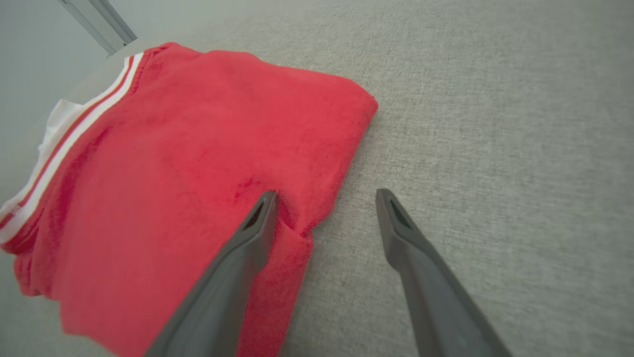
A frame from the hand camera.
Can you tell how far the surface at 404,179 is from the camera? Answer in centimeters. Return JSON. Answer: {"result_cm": 11.9}
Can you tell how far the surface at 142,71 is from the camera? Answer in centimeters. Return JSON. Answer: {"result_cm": 18.9}
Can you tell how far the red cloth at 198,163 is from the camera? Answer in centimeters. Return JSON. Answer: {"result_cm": 12.1}
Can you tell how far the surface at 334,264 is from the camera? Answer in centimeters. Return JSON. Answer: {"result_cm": 10.9}
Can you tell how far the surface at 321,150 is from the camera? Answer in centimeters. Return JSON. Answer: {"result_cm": 11.3}
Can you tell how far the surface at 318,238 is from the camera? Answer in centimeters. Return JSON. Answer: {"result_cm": 11.7}
